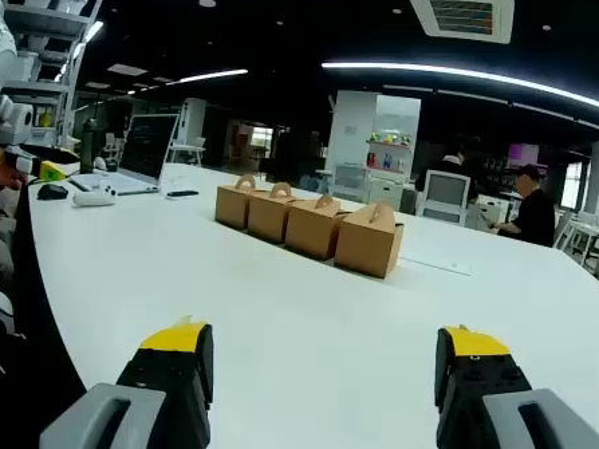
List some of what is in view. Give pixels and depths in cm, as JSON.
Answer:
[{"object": "table", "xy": [318, 370], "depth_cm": 23.5}]

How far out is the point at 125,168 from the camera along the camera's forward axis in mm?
966

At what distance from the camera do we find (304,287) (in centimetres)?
40.0

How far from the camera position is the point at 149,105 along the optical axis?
5358 millimetres

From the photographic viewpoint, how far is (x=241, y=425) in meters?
0.162

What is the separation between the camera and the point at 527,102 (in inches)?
129.93

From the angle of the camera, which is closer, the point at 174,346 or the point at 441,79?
the point at 174,346

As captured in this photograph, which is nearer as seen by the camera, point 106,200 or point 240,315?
point 240,315

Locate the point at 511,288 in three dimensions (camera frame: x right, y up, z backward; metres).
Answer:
(0.413, -0.140, -0.437)

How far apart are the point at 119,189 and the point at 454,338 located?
92.7 centimetres

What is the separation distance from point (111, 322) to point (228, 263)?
0.228m

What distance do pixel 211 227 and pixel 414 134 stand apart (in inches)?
154.52

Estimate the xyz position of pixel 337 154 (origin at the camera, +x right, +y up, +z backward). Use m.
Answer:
(0.760, 1.421, -5.627)

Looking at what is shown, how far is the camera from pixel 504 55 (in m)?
2.137

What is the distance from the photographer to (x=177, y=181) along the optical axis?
1.113 meters

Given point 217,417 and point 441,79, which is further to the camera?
point 441,79

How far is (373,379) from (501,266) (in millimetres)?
557

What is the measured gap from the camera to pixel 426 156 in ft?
15.432
